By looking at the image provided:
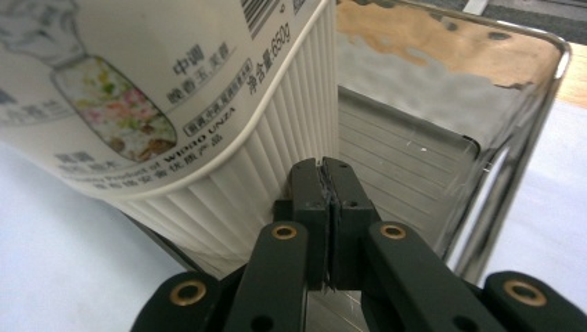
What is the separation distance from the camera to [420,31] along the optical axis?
15.3cm

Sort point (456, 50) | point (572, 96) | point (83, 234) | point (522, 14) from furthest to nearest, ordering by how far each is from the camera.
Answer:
1. point (522, 14)
2. point (572, 96)
3. point (83, 234)
4. point (456, 50)

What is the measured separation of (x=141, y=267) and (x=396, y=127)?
7.04 inches

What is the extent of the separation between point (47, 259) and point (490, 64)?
0.895ft

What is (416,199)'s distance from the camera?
17.2 centimetres

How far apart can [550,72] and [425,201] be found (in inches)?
3.24

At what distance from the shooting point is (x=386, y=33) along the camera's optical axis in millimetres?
165

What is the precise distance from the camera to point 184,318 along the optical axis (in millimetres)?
51

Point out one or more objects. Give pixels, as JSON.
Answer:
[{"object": "clear basket", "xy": [526, 130]}, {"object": "cream bottle", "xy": [208, 104]}]

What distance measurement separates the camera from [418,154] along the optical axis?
7.33 inches

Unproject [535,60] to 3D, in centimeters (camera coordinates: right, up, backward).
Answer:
(10.6, 4.6, -13.0)

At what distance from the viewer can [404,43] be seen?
6.44 inches

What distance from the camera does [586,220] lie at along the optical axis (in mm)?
156

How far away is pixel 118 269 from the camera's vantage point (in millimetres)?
176

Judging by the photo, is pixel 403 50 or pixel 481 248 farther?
pixel 403 50

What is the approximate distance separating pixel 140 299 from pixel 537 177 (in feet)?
0.766

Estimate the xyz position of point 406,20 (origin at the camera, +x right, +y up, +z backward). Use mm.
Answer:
(58, 74, -152)

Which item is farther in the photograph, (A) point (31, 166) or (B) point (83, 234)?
(A) point (31, 166)
